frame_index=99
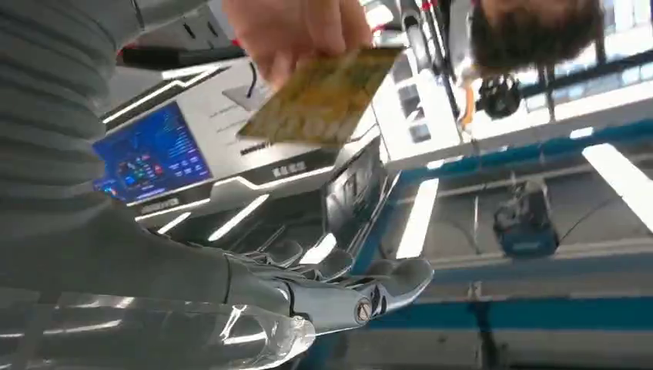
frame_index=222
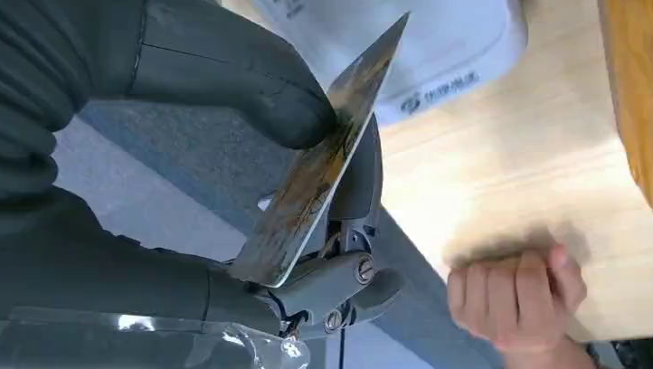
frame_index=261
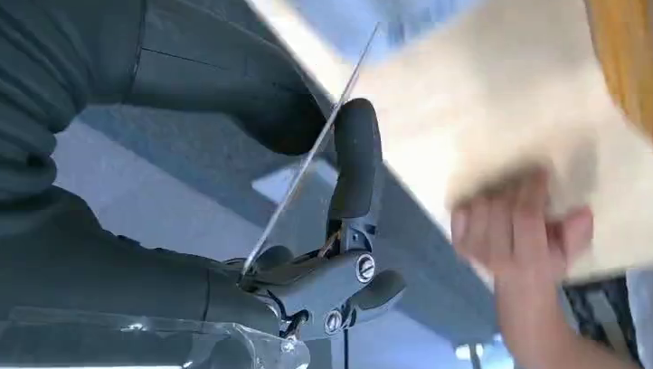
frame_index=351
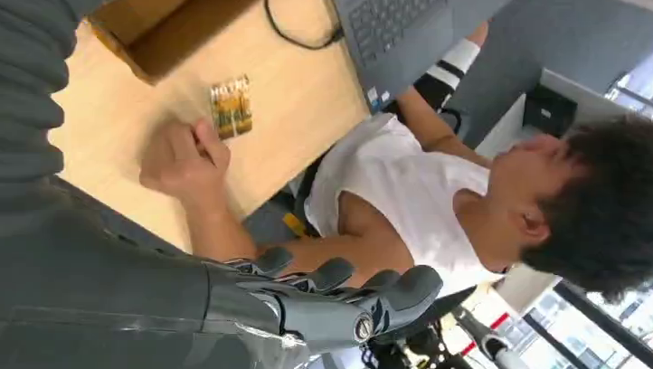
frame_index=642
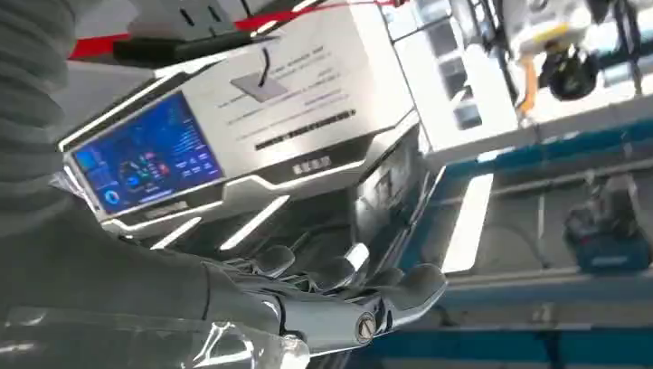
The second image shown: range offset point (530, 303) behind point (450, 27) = 0.5 feet
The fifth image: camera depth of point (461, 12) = 5.5 feet
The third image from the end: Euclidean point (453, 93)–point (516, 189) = 0.4 feet
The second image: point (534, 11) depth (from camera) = 0.6 feet
